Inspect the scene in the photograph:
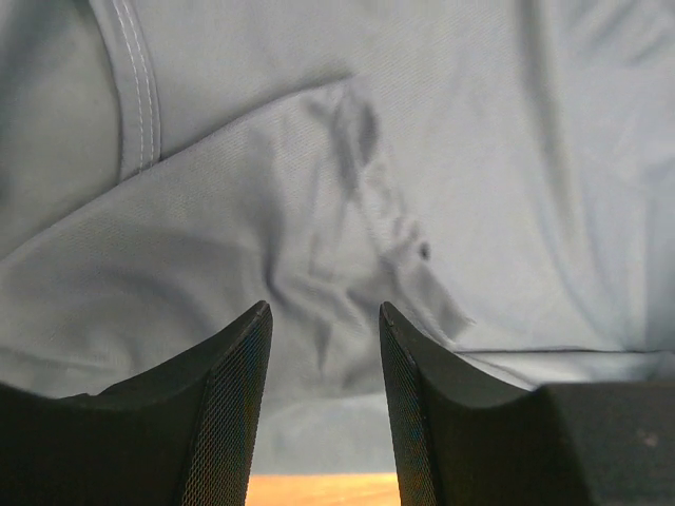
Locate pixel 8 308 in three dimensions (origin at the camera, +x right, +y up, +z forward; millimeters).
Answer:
(-118, -18, 145)

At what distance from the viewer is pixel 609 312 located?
1.079 feet

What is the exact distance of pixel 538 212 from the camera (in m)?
0.25

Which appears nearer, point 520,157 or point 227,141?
point 227,141

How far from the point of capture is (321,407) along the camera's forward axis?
0.738ft

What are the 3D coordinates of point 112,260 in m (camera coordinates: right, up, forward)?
(-0.087, -0.001, 0.156)

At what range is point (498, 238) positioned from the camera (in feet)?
0.80

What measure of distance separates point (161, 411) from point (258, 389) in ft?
0.21

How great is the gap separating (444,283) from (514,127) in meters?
0.09

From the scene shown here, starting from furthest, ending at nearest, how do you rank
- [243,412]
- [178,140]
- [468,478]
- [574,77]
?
1. [574,77]
2. [178,140]
3. [243,412]
4. [468,478]

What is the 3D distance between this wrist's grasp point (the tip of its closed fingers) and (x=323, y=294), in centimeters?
5.4

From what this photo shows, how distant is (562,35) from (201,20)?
0.617 ft

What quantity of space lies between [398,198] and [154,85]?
0.383ft

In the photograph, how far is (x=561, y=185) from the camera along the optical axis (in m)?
0.25

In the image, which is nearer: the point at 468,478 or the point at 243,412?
the point at 468,478

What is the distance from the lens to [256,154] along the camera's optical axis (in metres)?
0.17

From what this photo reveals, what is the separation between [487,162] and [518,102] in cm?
3.6

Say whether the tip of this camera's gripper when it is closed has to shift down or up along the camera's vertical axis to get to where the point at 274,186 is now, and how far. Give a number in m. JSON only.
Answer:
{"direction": "up", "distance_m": 0.049}

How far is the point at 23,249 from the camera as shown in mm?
142

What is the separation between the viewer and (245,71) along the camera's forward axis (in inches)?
6.14

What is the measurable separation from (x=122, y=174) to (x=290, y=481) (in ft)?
0.60

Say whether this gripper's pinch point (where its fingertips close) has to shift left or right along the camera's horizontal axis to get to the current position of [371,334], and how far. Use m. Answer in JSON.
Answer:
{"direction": "right", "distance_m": 0.023}

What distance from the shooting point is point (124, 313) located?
164mm

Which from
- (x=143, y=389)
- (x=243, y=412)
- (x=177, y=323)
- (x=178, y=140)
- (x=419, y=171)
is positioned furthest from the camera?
(x=419, y=171)

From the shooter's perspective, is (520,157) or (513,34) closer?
(513,34)

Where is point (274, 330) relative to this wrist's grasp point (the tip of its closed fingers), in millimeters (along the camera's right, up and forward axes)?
(-25, -16, 47)

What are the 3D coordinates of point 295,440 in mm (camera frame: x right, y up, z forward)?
(-24, -99, 224)
